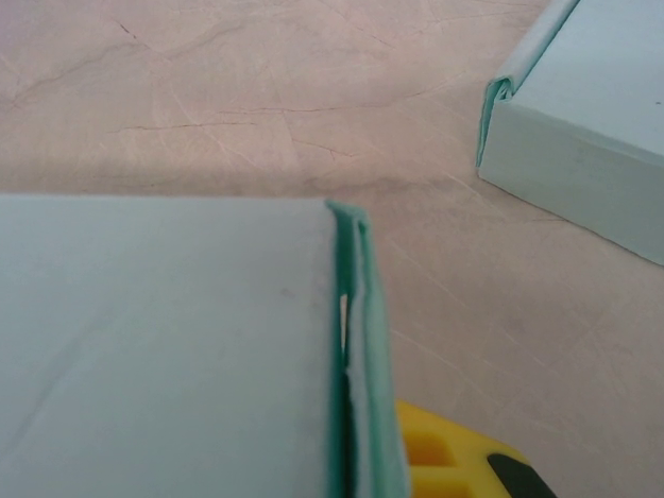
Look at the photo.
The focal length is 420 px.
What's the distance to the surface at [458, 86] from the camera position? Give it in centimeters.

17.0 cm

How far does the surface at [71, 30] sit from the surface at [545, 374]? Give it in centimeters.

28.5 cm

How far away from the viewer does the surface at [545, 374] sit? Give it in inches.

4.7 in

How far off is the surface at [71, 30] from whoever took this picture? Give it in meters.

0.232 m

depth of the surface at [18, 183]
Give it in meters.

0.187 m

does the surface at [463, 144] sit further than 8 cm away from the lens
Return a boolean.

true

